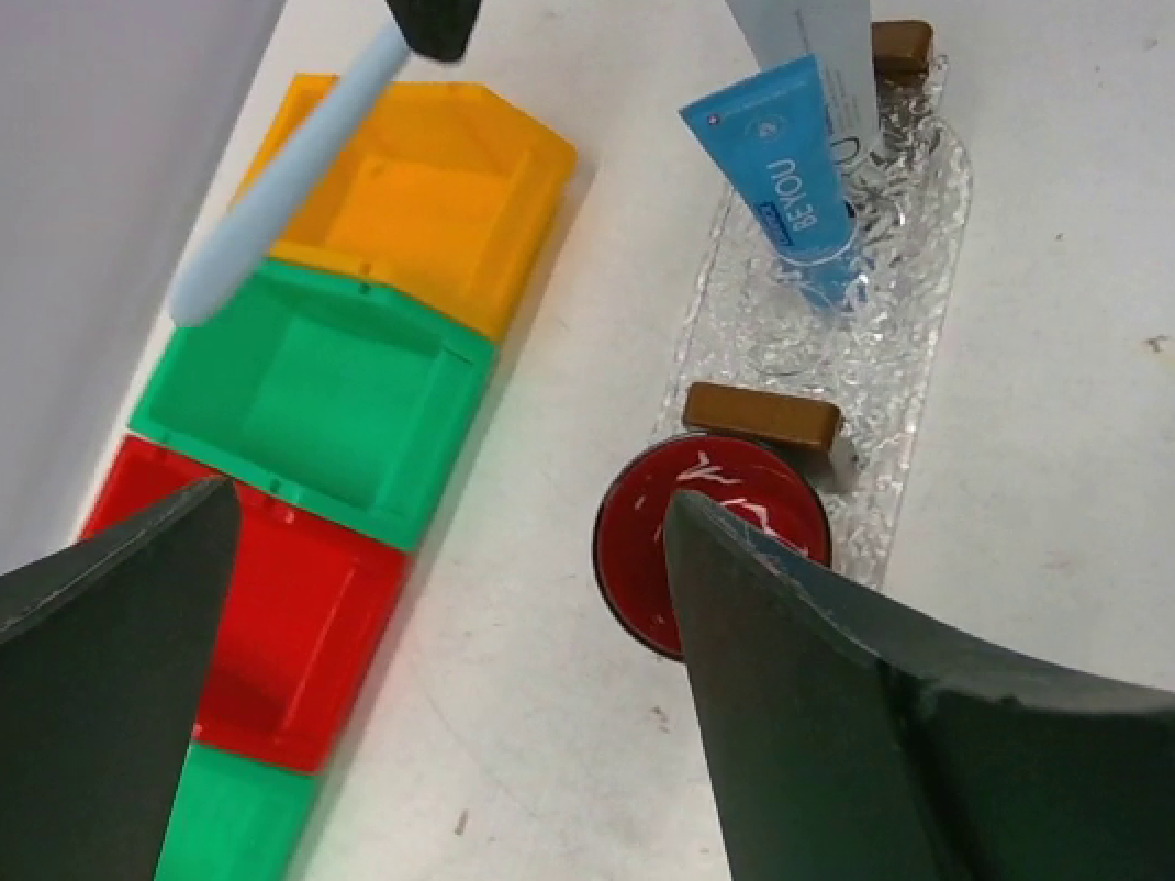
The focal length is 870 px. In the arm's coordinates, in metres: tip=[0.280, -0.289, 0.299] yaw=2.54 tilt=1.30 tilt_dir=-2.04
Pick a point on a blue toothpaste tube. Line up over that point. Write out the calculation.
Blue toothpaste tube: pixel (761, 128)
Going straight down, the gripper lands at: (750, 662)
Gap right in the picture ≈ 0.048 m
Gap up in the picture ≈ 0.164 m
Picture right, in the arm's axes = (cos(yaw), sin(yaw)) = (cos(2.54), sin(2.54)) = (-0.824, 0.566)
Picture up, in the arm's axes = (-sin(yaw), cos(yaw)) = (-0.566, -0.824)
Move = gap right × picture right + gap up × picture up = 0.048 × (-0.824, 0.566) + 0.164 × (-0.566, -0.824) = (-0.132, -0.108) m
Target = tip + move = (0.280, -0.289) + (-0.132, -0.108) = (0.148, -0.397) m
Length of the move = √((-0.132)² + (-0.108)²) = 0.171 m
Lined up already (within 0.02 m)? 0.171 ≥ 0.02, so no
